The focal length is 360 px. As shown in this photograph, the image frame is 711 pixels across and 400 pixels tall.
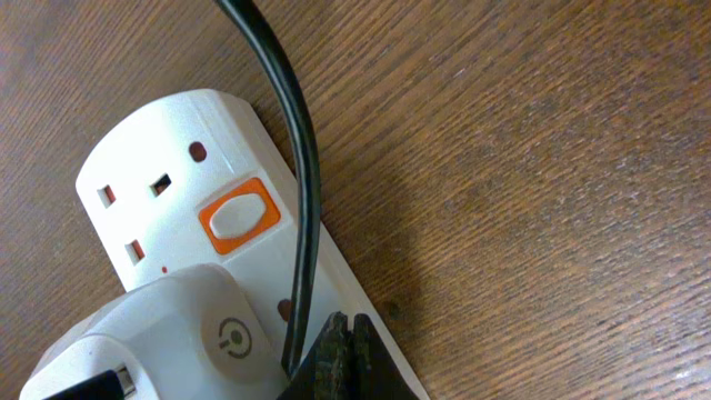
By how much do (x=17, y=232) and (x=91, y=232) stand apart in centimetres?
5.5

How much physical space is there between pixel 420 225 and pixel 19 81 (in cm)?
20.9

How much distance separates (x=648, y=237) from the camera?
9.3cm

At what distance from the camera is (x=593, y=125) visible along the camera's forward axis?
9.6 cm

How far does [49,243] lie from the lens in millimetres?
174

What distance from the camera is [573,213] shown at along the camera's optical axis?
0.098 meters

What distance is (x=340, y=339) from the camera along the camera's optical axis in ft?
0.249

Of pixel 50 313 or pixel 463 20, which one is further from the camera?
pixel 50 313

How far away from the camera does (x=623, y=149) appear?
0.094m

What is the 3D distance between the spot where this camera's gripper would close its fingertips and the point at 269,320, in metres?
0.024

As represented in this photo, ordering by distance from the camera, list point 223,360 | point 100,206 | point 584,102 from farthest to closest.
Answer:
point 100,206 → point 584,102 → point 223,360

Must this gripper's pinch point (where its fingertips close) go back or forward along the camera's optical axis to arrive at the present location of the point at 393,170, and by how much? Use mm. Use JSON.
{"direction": "forward", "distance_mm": 19}

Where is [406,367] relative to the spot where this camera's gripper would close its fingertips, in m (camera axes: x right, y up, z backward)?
(0.017, -0.017, -0.016)

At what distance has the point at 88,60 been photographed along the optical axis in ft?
0.529

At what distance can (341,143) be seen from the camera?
0.120 m

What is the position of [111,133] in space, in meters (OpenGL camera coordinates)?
(-0.080, 0.022, -0.119)

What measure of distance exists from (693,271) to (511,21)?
0.080 meters

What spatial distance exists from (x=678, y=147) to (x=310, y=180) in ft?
0.303

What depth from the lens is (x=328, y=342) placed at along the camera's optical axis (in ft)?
0.243

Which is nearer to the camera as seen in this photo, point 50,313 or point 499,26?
point 499,26

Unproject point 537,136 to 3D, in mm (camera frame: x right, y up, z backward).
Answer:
(52, 18, -100)

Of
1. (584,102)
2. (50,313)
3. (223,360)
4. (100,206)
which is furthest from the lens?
(50,313)

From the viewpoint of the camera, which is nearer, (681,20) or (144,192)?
(681,20)

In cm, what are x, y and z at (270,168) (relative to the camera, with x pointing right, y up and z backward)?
(-2.5, 0.9, -11.1)

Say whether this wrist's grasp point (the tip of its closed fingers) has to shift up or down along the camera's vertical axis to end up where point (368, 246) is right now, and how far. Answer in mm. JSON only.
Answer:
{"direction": "up", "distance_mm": 19}

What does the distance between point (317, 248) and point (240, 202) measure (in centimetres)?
3.4

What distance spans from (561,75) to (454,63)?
2.9 centimetres
